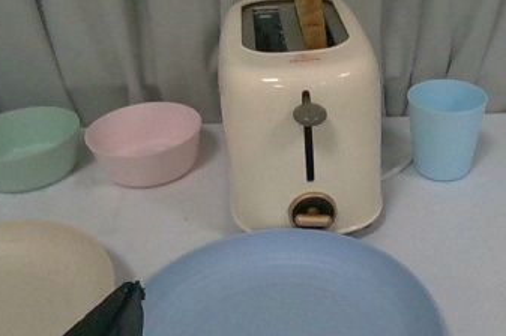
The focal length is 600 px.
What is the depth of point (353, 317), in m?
0.44
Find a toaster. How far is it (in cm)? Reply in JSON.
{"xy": [299, 105], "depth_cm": 44.8}
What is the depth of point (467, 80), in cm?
68.2
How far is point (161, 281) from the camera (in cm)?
45.1
